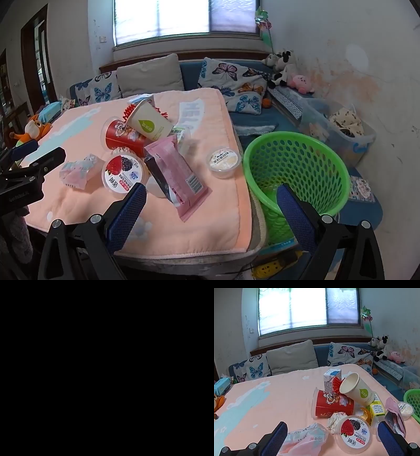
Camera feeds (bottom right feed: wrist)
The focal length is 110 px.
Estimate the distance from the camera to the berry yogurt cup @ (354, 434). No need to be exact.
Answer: Around 207 millimetres.
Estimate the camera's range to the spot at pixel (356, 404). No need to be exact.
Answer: The camera is 359 millimetres from the spot at pixel (356, 404).
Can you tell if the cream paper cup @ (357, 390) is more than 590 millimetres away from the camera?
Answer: No
